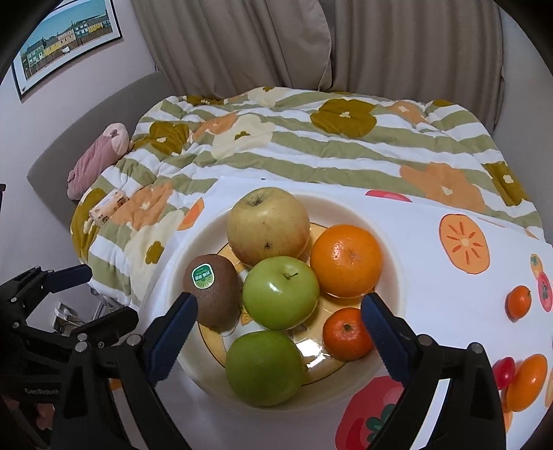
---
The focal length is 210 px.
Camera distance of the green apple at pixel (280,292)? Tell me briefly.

Close to 0.128 meters.

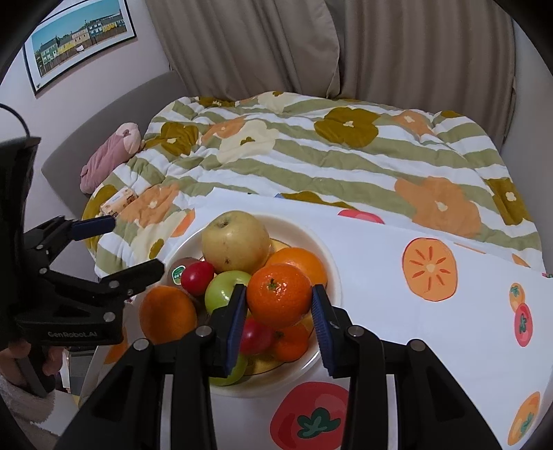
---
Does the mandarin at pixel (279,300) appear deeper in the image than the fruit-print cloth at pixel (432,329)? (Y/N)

N

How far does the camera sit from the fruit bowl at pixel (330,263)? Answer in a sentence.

The camera is 0.192 meters from the fruit bowl at pixel (330,263).

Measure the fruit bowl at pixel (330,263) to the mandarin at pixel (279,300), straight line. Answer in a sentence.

It comes to 0.104 meters.

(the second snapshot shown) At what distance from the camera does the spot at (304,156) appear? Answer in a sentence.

The camera is 0.653 meters from the spot at (304,156).

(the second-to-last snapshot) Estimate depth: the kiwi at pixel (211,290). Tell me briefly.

About 0.153 meters.

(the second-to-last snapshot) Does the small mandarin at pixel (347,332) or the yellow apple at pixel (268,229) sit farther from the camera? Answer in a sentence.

My answer is the yellow apple.

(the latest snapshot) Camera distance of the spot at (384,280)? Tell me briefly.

Looks like 0.205 meters.

